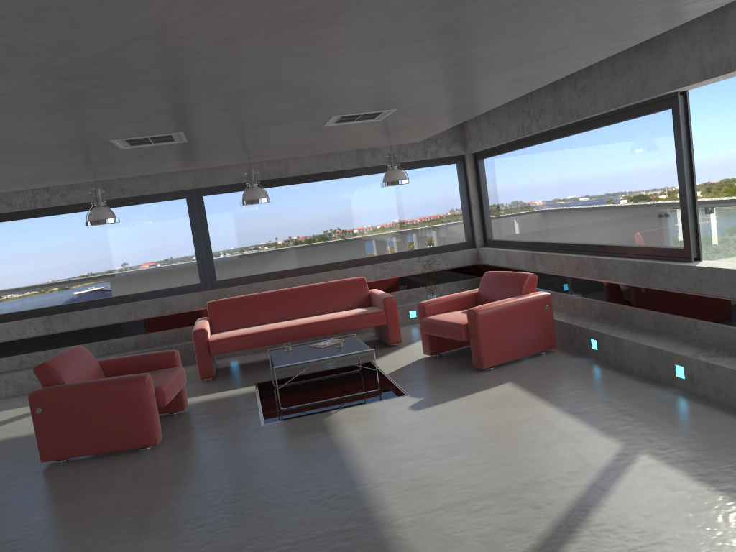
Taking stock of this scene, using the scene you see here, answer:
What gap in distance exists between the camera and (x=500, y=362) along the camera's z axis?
6638 millimetres

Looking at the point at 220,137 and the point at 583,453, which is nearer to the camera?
the point at 583,453

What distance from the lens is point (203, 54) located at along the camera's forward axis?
9.64ft

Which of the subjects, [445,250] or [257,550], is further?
[445,250]

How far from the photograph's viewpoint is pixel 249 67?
10.8 feet

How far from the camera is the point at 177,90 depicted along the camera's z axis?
360 cm

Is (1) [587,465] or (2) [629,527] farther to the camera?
(1) [587,465]

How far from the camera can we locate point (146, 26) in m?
2.45

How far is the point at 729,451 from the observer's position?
4.04 metres

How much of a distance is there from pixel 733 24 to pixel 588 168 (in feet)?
8.37

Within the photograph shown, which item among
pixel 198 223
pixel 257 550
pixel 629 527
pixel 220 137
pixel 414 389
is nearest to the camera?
pixel 629 527

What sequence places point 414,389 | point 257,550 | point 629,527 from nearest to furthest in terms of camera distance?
point 629,527, point 257,550, point 414,389

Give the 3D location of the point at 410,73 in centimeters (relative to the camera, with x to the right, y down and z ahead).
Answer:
(27, -128, 405)

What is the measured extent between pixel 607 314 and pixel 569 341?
0.50 m

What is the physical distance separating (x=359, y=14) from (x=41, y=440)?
473cm

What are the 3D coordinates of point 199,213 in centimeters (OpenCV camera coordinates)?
(-246, -92, 932)

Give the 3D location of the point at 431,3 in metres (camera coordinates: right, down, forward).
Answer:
(0.27, -1.14, 2.66)

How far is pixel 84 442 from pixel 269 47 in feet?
13.5

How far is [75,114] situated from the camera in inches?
152

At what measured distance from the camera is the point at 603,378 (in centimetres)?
585

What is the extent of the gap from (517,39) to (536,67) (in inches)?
40.2

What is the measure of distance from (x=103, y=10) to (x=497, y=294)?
5777 mm

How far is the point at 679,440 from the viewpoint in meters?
4.31
